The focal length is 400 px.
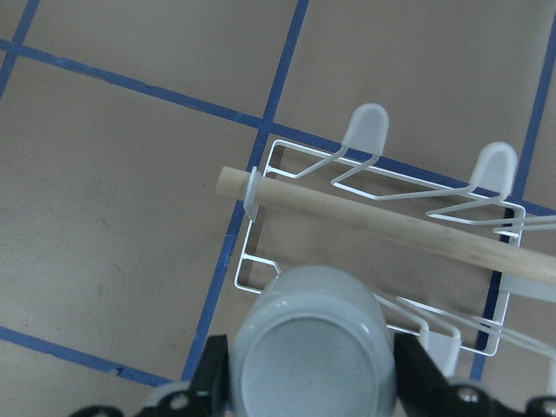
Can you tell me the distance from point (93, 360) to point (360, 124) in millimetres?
294

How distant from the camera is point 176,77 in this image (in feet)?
1.19

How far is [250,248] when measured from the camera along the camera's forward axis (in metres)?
0.35

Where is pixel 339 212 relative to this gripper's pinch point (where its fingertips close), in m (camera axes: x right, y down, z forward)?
(0.015, -0.056, 0.019)

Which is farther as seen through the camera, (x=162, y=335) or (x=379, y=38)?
(x=379, y=38)

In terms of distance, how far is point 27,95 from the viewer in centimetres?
35.6

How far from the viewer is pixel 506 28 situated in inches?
14.76

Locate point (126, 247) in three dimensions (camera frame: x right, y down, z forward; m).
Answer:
(-0.132, 0.033, 0.347)

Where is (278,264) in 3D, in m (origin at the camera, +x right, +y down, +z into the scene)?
(-0.001, 0.048, 0.348)

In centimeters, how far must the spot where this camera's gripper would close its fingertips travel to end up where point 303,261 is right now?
19.0

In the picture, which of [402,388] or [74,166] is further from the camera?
[74,166]

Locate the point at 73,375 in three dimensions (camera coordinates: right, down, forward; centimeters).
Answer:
(-17.3, 14.0, 33.7)

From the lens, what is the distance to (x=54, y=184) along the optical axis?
0.35 meters

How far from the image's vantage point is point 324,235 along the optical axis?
35.2 centimetres

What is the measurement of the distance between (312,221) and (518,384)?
22.6cm

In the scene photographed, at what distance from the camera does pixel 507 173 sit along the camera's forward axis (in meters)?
0.20

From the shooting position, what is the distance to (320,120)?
1.187ft

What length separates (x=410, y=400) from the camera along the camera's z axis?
13.2 centimetres

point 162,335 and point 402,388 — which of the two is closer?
point 402,388

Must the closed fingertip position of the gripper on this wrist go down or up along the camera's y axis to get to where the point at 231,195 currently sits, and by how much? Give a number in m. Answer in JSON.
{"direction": "up", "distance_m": 0.064}

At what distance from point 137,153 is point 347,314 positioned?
278 mm

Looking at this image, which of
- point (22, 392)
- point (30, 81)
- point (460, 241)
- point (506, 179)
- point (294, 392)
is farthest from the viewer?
point (30, 81)

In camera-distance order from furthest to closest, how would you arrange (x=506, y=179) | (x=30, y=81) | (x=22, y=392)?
(x=30, y=81) > (x=22, y=392) > (x=506, y=179)

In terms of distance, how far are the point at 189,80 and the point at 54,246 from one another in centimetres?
18.6

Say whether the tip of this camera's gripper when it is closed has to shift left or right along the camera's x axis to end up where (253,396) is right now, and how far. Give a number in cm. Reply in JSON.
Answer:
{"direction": "left", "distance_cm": 2.1}

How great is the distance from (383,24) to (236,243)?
0.24m
